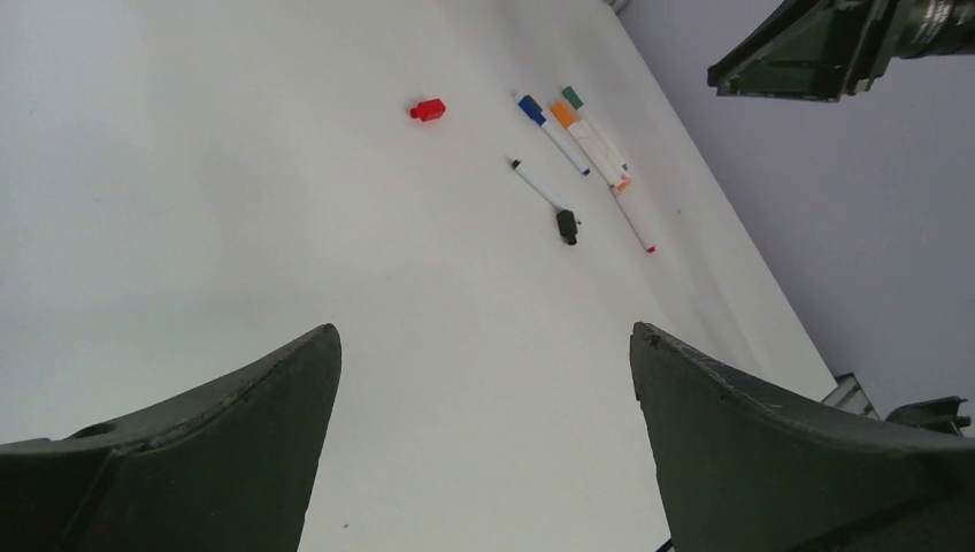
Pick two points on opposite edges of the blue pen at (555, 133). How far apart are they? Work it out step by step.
Physical span ≈ 11.0 cm
Opposite edges: (518, 94), (590, 171)
Span in pixels = sqrt((590 - 518)^2 + (171 - 94)^2) = 105 px
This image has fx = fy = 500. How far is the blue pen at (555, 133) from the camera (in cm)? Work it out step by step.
Depth = focal length * physical span / span in pixels = 500 * 11.0 / 105 = 52.4 cm
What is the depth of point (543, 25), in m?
0.649
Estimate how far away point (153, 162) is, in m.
0.267
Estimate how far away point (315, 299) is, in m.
0.284
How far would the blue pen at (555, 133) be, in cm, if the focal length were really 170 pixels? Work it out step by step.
Depth = focal length * physical span / span in pixels = 170 * 11.0 / 105 = 17.8 cm
